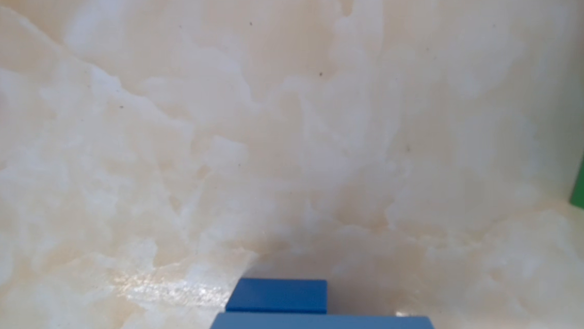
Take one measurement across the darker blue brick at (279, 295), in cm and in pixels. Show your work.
True span ~ 3.1 cm
Edge pixels: (231, 294), (327, 297)
Span in pixels = sqrt((327 - 231)**2 + (297 - 294)**2) = 96 px
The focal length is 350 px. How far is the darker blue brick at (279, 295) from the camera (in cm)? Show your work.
Distance = focal length * true span / span in pixels = 350 * 3.1 / 96 = 11.3 cm
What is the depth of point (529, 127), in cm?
11.3
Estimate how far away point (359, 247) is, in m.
0.122
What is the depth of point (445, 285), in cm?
12.4
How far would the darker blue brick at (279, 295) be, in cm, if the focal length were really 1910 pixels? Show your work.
Distance = focal length * true span / span in pixels = 1910 * 3.1 / 96 = 61.7 cm
